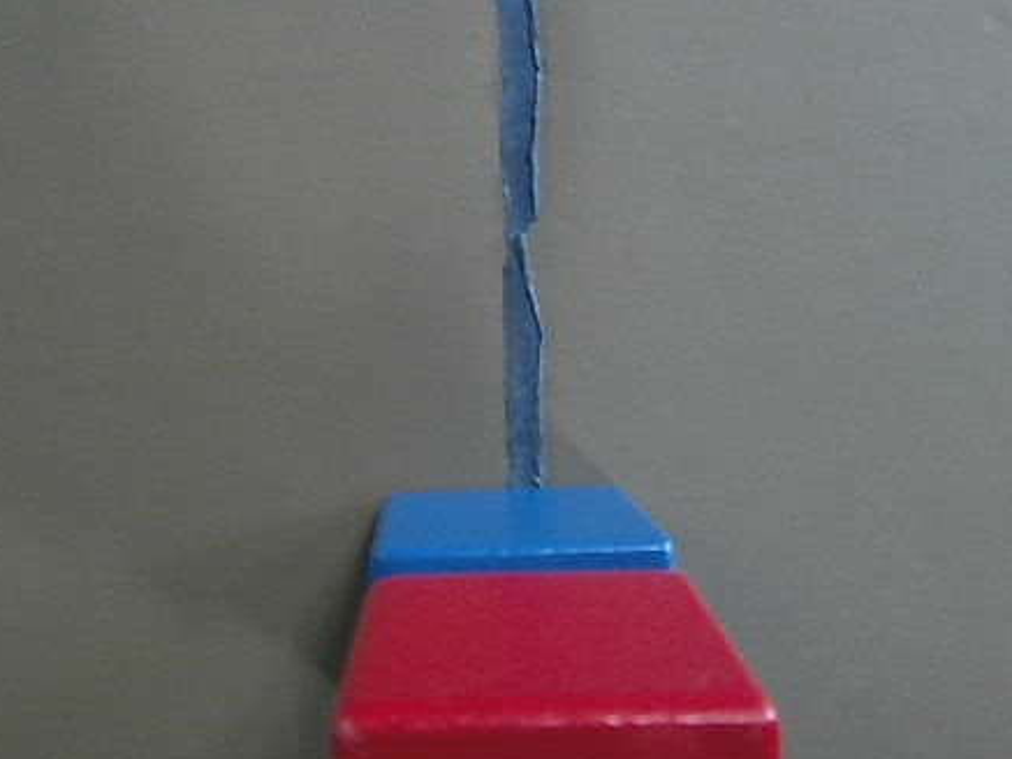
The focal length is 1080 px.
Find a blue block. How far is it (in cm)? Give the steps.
Pixel: (519, 526)
Opposite edges: (374, 539), (659, 525)
Span in pixels = √((659 − 374)² + (539 − 525)²) = 285 px
Actual span ≈ 5.0 cm
Distance from the camera = focal length × actual span / span in pixels = 1080 × 5.0 / 285 = 18.9 cm
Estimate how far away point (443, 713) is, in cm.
12.3
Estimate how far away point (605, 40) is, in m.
0.221
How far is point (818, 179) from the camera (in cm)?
22.4
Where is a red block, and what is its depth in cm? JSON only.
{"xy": [554, 713], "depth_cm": 12.3}
